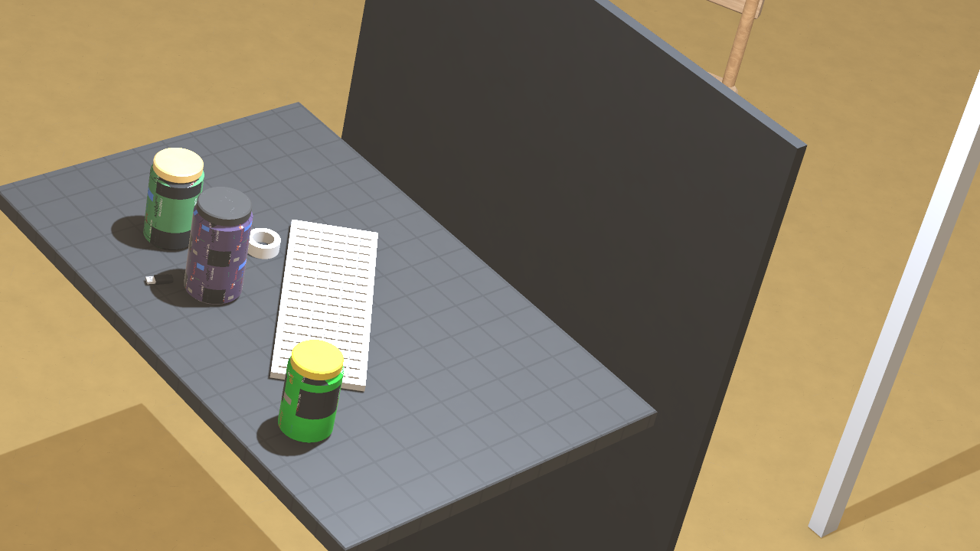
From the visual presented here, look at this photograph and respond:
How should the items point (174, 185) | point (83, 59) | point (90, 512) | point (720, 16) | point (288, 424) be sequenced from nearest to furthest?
1. point (288, 424)
2. point (174, 185)
3. point (90, 512)
4. point (83, 59)
5. point (720, 16)

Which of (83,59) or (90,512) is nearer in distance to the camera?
(90,512)

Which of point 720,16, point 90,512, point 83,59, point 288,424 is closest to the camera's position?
point 288,424

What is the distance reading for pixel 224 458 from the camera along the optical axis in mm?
4101

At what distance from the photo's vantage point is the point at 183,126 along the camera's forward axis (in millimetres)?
4955

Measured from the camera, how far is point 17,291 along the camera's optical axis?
4379mm

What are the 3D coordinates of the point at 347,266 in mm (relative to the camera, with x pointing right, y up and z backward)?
(-206, 13, -3164)

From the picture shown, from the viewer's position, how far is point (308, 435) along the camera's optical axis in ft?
9.36

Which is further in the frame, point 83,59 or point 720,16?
point 720,16

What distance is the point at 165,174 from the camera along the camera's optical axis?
120.64 inches

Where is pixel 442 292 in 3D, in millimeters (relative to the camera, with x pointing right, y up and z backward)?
(-69, -25, -3185)

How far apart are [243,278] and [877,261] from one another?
2337 millimetres

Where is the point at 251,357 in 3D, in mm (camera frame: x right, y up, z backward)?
(-327, -113, -2986)

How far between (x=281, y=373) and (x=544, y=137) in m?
0.58

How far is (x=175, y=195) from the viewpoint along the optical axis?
3079 millimetres

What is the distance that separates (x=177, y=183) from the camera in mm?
3072

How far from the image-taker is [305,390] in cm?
280.9

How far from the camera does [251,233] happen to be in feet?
10.43

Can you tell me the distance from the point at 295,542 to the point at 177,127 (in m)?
1.34

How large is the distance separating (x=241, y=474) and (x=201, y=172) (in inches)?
43.80

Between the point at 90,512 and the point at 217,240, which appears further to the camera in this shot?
the point at 90,512

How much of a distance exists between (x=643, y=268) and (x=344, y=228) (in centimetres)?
44.9

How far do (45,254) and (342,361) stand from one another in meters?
0.56
